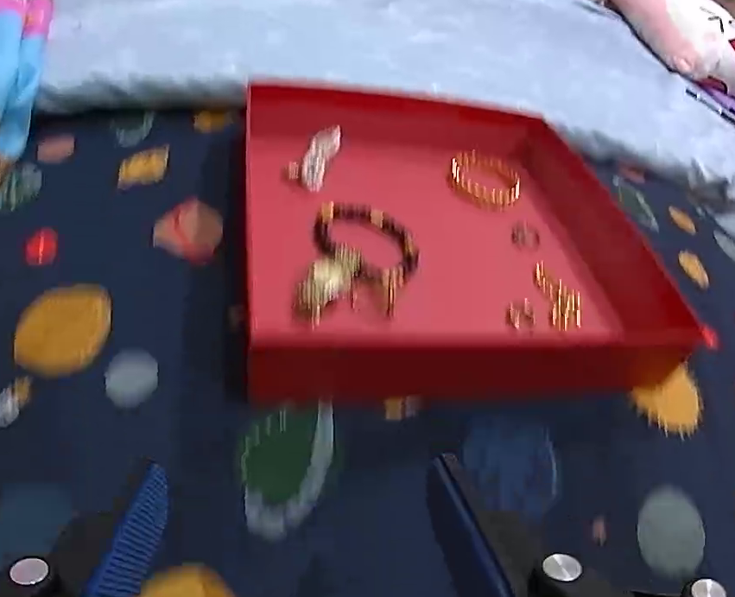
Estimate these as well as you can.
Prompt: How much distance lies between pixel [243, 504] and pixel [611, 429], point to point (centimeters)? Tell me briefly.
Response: 19.2 centimeters or so.

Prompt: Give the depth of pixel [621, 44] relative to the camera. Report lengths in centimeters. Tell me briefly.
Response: Roughly 91.1 centimeters.

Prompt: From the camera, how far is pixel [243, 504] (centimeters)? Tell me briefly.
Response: Somewhere near 19.2 centimeters.

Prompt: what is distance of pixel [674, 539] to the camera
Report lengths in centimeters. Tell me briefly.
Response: Somewhere near 21.8 centimeters.

